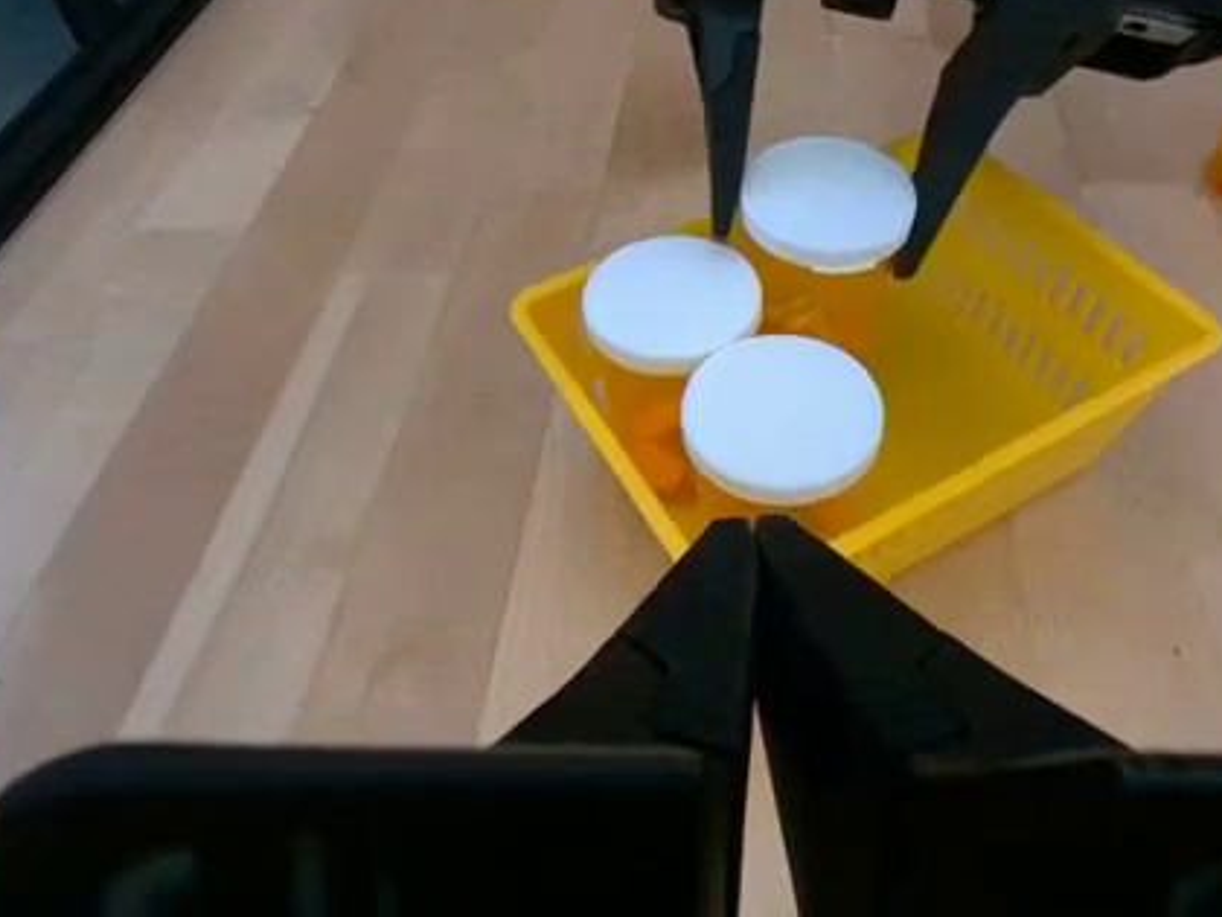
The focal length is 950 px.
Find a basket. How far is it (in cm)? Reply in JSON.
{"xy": [1037, 339], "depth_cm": 28.5}
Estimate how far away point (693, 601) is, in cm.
8.4
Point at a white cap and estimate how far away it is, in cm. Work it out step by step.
Location: (784, 403)
Edges: (682, 420), (883, 420)
Span in pixels = 883 - 682 = 201 px
Real span ≈ 4.3 cm
Distance = focal length · real span / span in pixels = 950 · 4.3 / 201 = 20.3 cm
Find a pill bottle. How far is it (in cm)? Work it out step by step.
Location: (827, 193)
Edges: (740, 216), (888, 258)
Span in pixels = √((888 - 740)² + (258 - 216)²) = 154 px
Real span ≈ 3.8 cm
Distance = focal length · real span / span in pixels = 950 · 3.8 / 154 = 23.4 cm
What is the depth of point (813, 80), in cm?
42.3
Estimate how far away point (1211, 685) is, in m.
0.229
